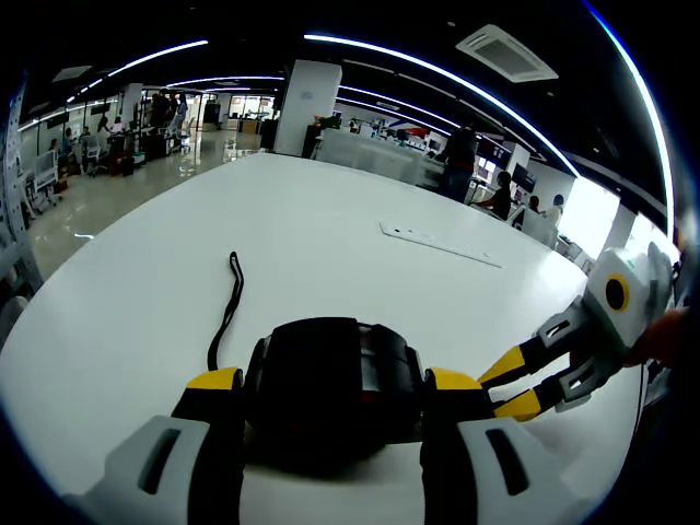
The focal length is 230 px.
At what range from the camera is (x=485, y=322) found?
25.5 cm

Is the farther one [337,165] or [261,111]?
[261,111]

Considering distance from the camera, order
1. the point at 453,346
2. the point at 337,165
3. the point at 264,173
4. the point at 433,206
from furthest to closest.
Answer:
the point at 337,165, the point at 433,206, the point at 264,173, the point at 453,346

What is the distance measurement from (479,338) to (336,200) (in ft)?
1.270

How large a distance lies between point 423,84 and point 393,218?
213.53 inches

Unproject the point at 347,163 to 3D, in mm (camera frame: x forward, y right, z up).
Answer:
(943, 23, 455)

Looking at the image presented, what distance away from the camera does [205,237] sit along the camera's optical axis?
0.859 feet

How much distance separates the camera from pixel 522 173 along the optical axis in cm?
297.8

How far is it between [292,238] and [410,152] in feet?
2.912

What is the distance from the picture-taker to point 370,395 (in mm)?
72

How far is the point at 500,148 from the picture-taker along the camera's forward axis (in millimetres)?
2711

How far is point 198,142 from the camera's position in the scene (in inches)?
152.53

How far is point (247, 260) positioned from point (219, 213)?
140 millimetres

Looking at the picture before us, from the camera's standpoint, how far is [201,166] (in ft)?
9.438

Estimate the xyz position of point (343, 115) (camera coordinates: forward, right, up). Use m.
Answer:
(5.082, 0.049, 3.950)

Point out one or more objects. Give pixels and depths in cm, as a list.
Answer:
- tape measure case [330,377]: 7.4 cm

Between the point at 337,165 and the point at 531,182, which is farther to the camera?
the point at 531,182

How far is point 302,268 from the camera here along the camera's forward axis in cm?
26.0
